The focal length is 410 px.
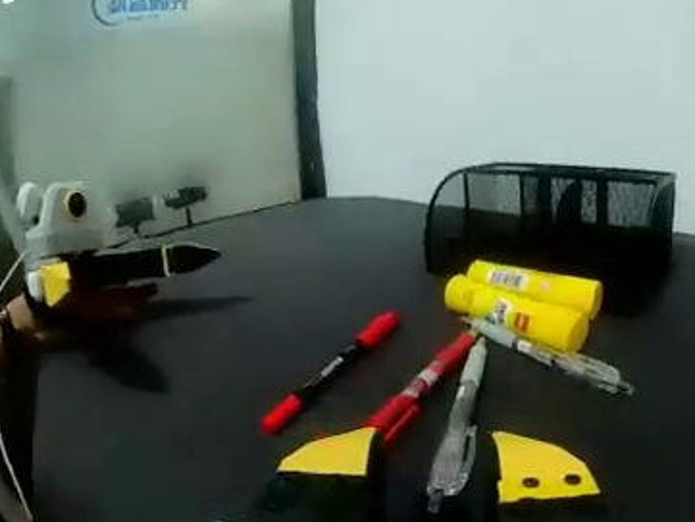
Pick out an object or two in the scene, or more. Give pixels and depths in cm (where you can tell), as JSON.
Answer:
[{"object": "red pen", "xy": [422, 384], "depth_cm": 21.3}, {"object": "black mesh holder", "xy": [553, 222]}, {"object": "silver pen", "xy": [557, 361], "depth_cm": 21.0}, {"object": "grey pen", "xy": [455, 442], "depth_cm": 16.5}]

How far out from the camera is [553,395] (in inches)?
7.48

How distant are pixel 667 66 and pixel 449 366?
0.497 metres

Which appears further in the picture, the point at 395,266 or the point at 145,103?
the point at 145,103

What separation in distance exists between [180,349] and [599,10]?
2.150ft

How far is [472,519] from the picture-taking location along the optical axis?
129mm

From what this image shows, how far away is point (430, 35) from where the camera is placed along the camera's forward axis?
2.224 ft

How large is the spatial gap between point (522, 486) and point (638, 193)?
12.39 inches

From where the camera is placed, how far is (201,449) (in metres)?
0.190

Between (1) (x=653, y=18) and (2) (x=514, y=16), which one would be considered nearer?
(1) (x=653, y=18)

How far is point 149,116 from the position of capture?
81.0 cm

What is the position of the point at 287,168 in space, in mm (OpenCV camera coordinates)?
(-163, -239, 1051)

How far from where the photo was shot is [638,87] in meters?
0.414

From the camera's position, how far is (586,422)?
163mm

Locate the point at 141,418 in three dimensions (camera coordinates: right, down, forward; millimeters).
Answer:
(-133, 95, 217)

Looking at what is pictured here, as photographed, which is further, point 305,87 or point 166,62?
point 305,87

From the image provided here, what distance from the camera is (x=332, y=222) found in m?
0.704

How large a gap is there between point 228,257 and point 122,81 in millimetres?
554
